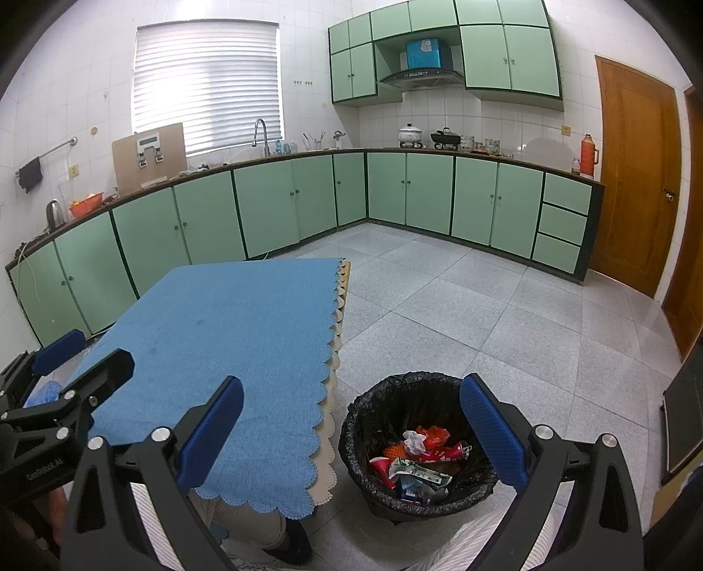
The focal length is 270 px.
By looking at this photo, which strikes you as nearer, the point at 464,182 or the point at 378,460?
the point at 378,460

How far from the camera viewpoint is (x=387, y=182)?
2395 mm

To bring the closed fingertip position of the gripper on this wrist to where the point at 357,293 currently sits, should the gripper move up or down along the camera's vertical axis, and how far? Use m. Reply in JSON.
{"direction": "up", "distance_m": 0.068}

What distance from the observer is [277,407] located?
311 millimetres

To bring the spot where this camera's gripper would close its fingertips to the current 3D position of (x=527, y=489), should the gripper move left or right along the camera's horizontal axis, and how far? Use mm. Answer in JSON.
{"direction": "right", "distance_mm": 46}

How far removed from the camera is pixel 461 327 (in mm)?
1232

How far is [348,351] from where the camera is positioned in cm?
113.7

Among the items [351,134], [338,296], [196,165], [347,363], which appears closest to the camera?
[338,296]

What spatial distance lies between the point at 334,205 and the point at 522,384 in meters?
2.085

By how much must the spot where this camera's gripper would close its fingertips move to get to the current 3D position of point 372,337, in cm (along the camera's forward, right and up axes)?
(108.4, 9.0, -13.7)

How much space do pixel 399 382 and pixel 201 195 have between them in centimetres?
166.3

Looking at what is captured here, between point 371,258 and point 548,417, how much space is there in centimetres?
153.9

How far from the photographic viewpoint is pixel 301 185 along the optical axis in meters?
2.029

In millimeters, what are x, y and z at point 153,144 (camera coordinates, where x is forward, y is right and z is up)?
(1225, -1346, 1044)

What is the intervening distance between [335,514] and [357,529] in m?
0.075

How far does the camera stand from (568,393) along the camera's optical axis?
2.603 feet

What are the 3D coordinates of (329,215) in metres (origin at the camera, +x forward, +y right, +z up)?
(2.368, -0.205, 0.757)

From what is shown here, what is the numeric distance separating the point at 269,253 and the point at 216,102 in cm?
147.6

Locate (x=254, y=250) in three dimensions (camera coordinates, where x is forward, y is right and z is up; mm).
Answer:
(1939, -743, 370)

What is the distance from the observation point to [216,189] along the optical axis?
1539 mm

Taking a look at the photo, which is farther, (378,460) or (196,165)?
(196,165)

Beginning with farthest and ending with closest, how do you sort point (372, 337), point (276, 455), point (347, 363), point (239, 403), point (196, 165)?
point (196, 165) > point (372, 337) > point (347, 363) > point (276, 455) > point (239, 403)

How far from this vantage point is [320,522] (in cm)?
53.4

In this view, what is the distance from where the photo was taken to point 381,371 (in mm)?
1027

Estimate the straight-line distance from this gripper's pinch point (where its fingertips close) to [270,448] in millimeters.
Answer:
209

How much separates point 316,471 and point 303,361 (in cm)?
16.8

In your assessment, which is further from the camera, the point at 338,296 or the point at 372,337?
the point at 372,337
